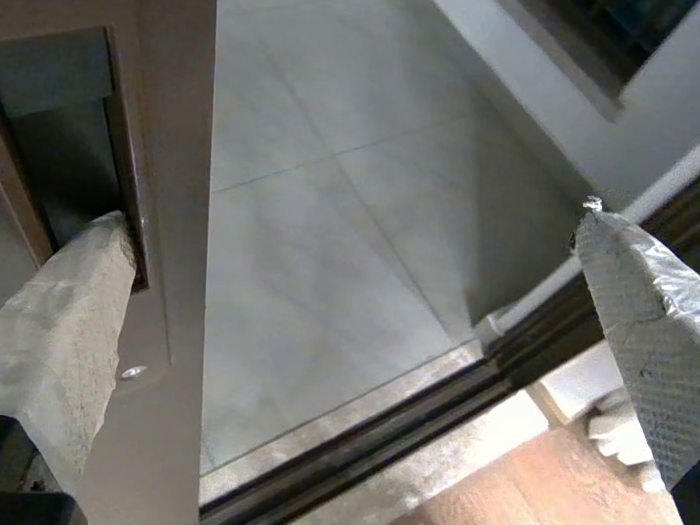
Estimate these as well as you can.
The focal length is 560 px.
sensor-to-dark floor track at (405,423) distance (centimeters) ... 115.1
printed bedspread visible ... False
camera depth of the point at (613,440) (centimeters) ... 110.9
